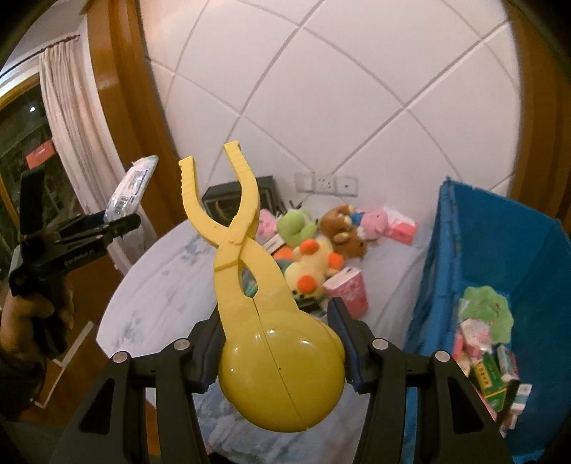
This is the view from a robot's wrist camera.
Could you estimate how far pixel <143, 311> is from the camera, in mm? Spell it out. five hundred nine millimetres
What is the depth value of pixel <265, 398>, in mm? Spell it out. sixty-seven millimetres
What's the depth to pixel <314, 343>, in mm? Spell it out. seventy-six millimetres
Is pixel <352, 421> more in the foreground than pixel <405, 320>? Return a boolean. true
